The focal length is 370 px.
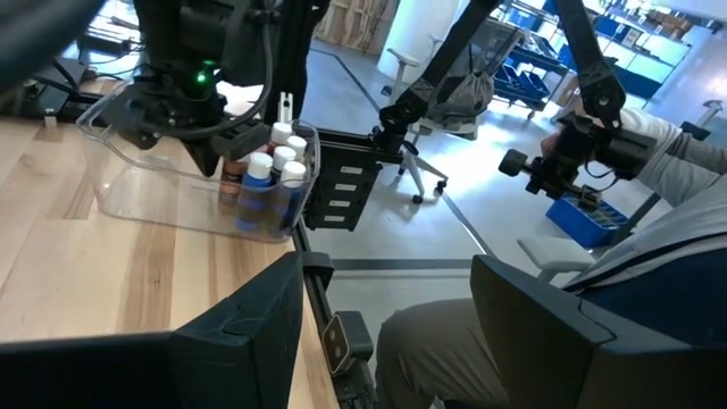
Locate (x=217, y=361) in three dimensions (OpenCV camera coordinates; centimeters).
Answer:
(-1.8, 1.9, 4.5)

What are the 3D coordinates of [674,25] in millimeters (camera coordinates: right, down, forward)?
(3789, -2242, 4479)

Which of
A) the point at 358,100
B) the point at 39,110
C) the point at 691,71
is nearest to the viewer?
the point at 39,110

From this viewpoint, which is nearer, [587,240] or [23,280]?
[23,280]

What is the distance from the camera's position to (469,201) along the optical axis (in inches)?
103.37

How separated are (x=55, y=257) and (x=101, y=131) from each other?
0.442 feet

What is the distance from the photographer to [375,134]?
0.763 meters

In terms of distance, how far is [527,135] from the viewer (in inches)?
176.79

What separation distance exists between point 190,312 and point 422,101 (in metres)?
0.521

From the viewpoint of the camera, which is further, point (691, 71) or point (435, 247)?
point (691, 71)

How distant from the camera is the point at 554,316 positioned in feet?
0.221

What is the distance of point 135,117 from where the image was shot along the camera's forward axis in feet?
1.086

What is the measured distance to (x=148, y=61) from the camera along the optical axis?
0.349m

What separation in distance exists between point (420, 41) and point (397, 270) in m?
3.063

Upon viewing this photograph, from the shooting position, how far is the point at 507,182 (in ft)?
10.300

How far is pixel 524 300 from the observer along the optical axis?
7.7 centimetres

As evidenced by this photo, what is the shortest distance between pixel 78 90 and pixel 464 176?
268.0cm
